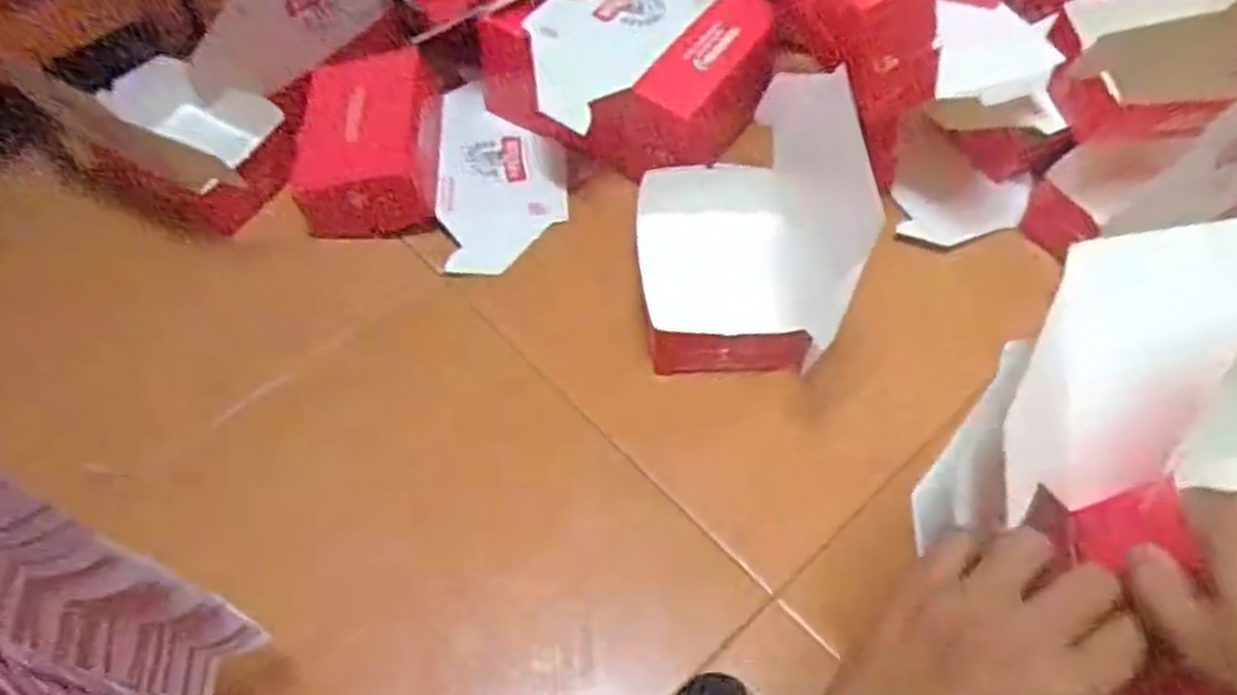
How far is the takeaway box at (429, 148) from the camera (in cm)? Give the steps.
Opposite edges: (294, 160), (567, 162)
Real size ≈ 25.8 cm
Size in the image = √((567 − 294)² + (162 − 160)²) = 273 px
Focal length ≈ 840 px
Distance = focal length × real size ÷ size in the image = 840 × 25.8 ÷ 273 = 79.4 cm
